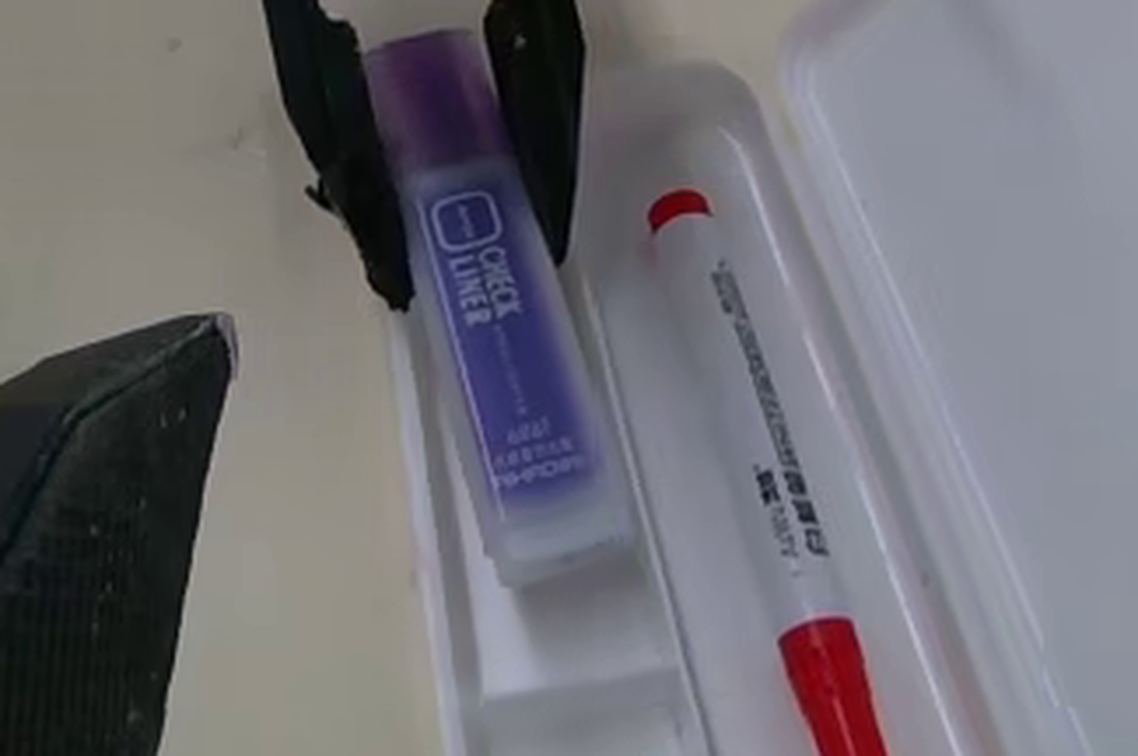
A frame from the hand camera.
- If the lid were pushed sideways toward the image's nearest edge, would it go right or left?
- right
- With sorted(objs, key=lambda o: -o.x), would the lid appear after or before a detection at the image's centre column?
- before
